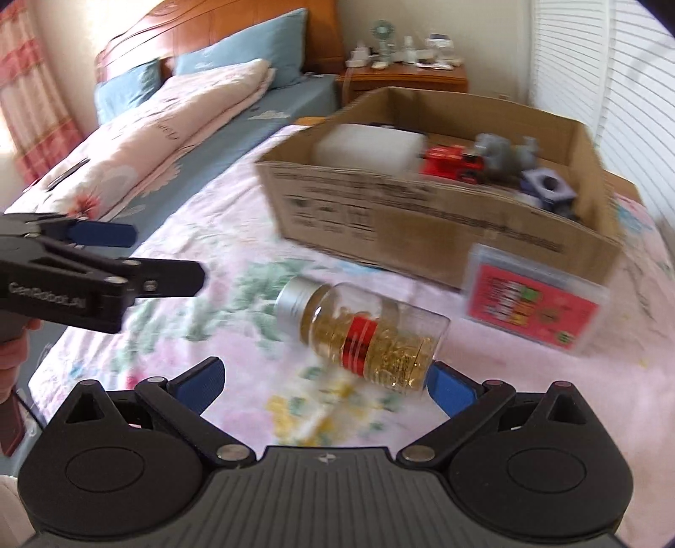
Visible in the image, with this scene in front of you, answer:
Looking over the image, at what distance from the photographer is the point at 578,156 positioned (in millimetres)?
235

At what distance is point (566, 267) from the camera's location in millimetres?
134

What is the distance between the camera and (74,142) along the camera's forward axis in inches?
73.31

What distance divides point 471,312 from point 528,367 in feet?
0.170

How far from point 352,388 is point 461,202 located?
0.393 ft

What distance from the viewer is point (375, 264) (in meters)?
0.228

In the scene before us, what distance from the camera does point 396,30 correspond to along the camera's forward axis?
1006mm

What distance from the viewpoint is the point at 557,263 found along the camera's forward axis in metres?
0.136

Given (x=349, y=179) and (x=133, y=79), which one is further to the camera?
(x=133, y=79)

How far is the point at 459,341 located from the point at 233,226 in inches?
9.14

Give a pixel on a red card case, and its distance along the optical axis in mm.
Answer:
(536, 305), 149 mm

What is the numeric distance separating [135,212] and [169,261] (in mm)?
554

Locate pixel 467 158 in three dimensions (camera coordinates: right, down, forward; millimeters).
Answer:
(100, -93, 193)

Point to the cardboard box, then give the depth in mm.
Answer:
(422, 219), 174 mm

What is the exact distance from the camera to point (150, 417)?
2.96 inches

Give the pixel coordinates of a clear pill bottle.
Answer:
(371, 332)

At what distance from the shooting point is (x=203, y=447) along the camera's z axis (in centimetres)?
5.7

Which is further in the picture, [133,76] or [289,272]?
[133,76]

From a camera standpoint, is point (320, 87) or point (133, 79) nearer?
point (320, 87)

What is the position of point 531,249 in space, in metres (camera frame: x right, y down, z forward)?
(0.110, -0.022, 0.142)
